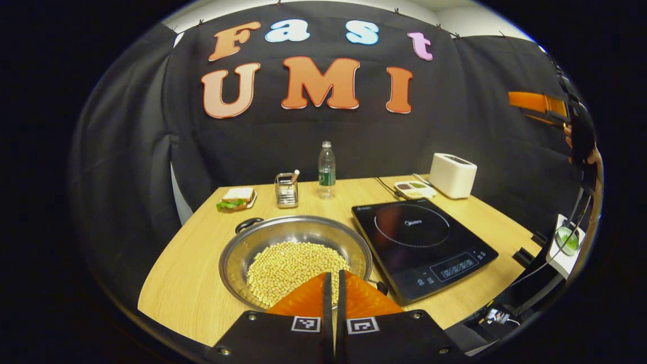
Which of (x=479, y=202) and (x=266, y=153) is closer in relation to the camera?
(x=479, y=202)

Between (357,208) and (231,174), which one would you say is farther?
(231,174)

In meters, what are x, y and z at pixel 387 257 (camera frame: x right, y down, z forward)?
(0.125, 0.169, 0.311)

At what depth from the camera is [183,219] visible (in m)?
0.796

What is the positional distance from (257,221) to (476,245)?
56.2 centimetres

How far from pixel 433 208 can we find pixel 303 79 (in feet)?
2.622

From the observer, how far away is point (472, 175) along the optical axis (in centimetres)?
54.1

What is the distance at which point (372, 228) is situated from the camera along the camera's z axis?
1.336 feet

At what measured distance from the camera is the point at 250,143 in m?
0.822

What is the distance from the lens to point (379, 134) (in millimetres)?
866

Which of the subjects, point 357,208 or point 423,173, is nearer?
point 357,208

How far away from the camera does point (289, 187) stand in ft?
2.021

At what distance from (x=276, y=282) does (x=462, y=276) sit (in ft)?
1.187

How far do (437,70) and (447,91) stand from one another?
0.508ft

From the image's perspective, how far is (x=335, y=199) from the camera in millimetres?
675

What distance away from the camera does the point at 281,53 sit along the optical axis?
61.6 cm

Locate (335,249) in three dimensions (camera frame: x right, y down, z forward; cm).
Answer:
(2.5, 17.1, 37.2)
